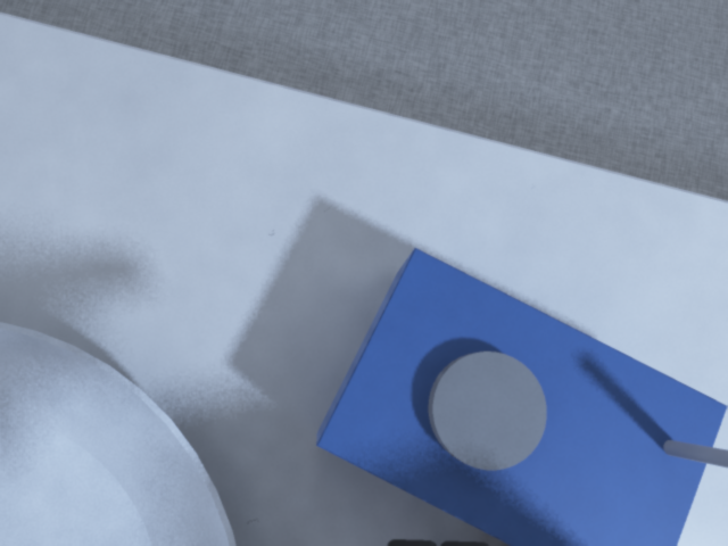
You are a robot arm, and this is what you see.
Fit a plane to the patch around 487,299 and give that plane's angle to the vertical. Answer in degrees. ~90°.
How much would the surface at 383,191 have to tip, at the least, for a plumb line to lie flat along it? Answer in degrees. ~90°.
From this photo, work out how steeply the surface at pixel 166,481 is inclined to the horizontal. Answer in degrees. ~34°.
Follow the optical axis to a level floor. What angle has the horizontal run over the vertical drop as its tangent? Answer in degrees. ~11°.
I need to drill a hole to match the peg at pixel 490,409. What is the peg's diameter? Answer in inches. ~1.3 inches.
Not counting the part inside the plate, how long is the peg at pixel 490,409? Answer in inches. ~0.3 inches.
